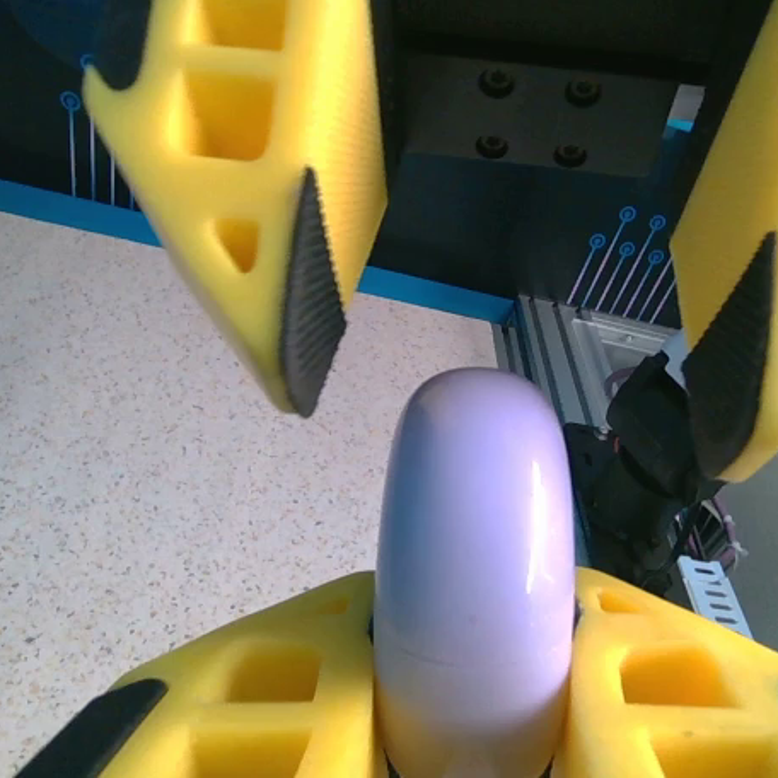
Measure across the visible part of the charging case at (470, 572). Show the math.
Physical size ≈ 1.9 cm
Edge pixels: (375, 570), (573, 576)
Size in pixels = sqrt((573 - 375)^2 + (576 - 570)^2) = 198 px
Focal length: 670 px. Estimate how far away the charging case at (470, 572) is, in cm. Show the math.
Distance from the camera = focal length * physical size / size in pixels = 670 * 1.9 / 198 = 6.4 cm
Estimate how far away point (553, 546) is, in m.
0.063
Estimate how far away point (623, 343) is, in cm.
75.4
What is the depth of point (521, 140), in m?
0.134
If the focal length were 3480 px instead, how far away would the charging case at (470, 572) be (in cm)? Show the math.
Distance from the camera = focal length * physical size / size in pixels = 3480 * 1.9 / 198 = 33.4 cm
